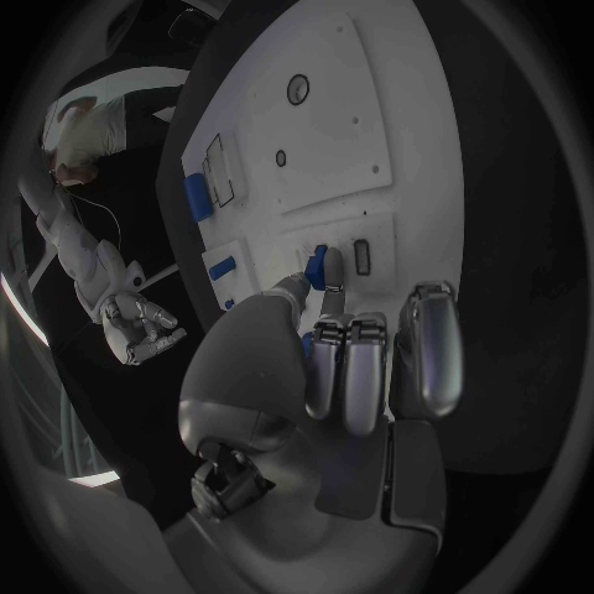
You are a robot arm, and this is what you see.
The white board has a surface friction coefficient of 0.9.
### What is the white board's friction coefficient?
It is 0.9

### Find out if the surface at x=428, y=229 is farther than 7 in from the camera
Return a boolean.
False

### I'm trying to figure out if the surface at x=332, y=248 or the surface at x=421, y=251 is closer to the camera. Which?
surface at x=421, y=251

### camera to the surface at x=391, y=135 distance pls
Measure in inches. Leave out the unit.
3.3

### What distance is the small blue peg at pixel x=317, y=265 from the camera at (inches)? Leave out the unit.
5.3

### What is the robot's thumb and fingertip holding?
A small blue block is held between the robot's fingertips.

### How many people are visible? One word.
One

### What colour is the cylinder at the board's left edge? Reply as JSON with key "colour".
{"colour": "blue"}

